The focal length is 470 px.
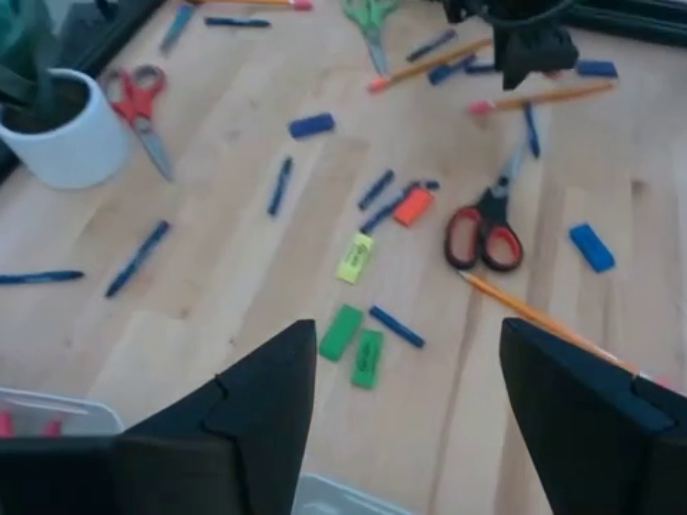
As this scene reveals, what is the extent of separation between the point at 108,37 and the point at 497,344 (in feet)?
1.921

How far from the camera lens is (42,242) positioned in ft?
1.503

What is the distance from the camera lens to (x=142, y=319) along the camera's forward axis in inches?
16.32

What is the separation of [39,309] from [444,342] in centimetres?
35.8

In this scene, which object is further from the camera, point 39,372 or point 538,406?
point 39,372

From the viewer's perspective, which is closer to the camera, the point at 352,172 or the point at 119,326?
the point at 119,326

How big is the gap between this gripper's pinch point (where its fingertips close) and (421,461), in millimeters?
277

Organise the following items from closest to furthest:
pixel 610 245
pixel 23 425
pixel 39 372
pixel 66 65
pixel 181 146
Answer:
pixel 23 425
pixel 39 372
pixel 610 245
pixel 181 146
pixel 66 65

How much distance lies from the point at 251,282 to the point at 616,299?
0.335 m

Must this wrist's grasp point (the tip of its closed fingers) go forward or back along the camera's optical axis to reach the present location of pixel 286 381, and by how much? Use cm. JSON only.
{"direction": "back", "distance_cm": 2.9}

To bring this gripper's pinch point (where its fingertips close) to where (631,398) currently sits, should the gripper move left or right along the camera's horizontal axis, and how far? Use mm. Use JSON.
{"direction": "right", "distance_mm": 26}

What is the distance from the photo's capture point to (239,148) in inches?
20.23

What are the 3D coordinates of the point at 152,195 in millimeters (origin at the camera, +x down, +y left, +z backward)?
(-64, 195, -484)

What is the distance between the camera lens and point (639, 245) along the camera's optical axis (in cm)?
43.8

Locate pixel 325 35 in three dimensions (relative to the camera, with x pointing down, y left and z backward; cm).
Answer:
(-29.3, 2.3, -61.2)

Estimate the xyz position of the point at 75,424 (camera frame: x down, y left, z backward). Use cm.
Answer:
(11.6, 18.6, -32.9)

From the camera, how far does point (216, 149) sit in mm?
513

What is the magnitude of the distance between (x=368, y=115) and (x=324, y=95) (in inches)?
2.44

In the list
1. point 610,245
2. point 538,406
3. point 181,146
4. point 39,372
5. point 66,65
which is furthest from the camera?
point 66,65

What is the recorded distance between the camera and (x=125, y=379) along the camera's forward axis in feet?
1.271

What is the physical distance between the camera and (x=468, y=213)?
0.455 meters

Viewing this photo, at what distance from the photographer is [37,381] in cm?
38.9

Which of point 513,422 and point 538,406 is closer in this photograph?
point 538,406

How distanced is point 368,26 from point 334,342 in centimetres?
44.2

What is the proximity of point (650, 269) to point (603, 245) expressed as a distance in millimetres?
49

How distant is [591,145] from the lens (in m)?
0.505

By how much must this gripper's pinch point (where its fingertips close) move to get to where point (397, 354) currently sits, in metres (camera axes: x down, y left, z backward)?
(0.062, -0.030, -0.282)
